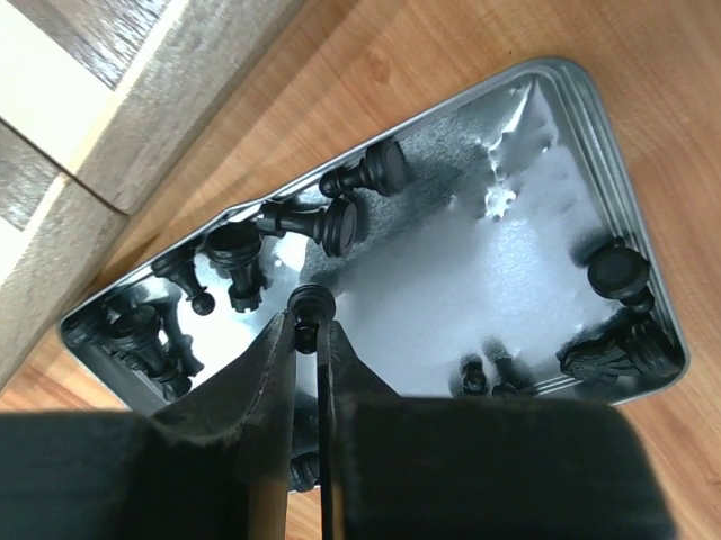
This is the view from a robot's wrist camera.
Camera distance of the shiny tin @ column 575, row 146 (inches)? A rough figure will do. 5
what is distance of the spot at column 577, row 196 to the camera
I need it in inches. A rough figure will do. 6
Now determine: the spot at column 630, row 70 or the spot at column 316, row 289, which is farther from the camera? spot at column 316, row 289
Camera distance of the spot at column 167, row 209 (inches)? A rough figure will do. 6
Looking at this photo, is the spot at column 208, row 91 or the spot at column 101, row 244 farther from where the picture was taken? spot at column 101, row 244
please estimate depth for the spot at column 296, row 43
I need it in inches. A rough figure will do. 5
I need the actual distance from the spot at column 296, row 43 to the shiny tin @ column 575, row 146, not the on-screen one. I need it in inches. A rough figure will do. 3
